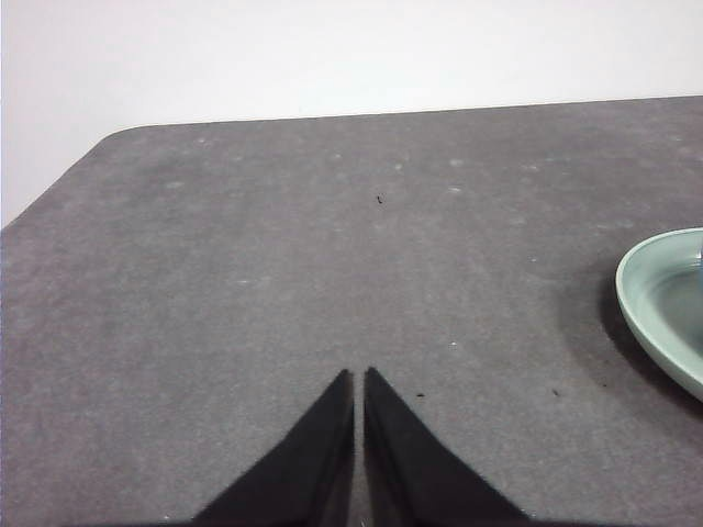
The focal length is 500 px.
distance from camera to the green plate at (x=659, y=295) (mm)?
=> 333 millimeters.
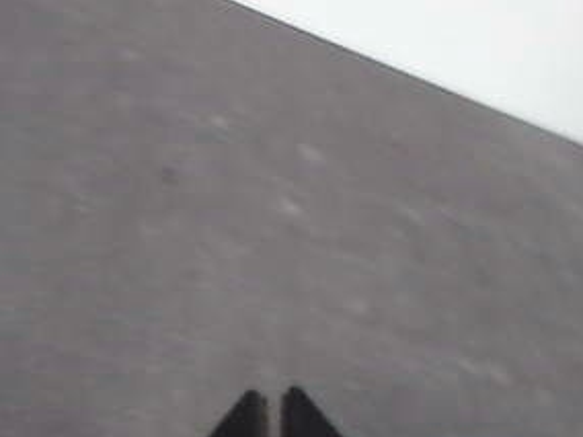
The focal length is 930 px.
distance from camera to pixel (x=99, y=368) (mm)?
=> 390 millimeters.
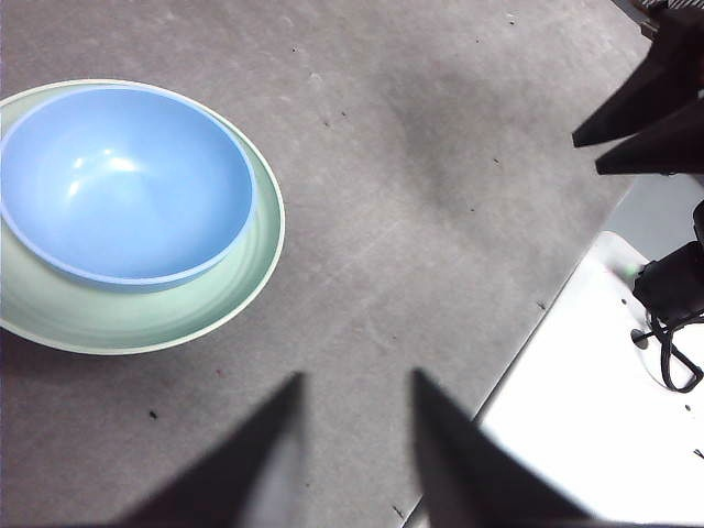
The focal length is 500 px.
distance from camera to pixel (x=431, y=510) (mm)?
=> 99 millimeters.
